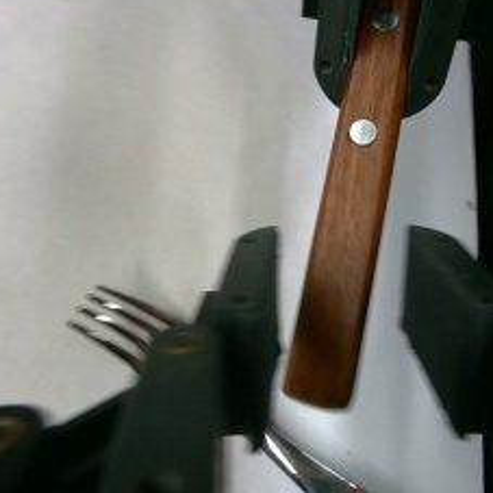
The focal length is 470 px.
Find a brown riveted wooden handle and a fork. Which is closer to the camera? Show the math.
Brown riveted wooden handle: at (352, 205), depth ≈ 10.3 cm
Fork: at (127, 315), depth ≈ 16.6 cm
Comparison: 10.3 < 16.6
Closer: brown riveted wooden handle
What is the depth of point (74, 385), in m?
0.164
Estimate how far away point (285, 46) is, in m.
0.176
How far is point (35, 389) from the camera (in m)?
0.165
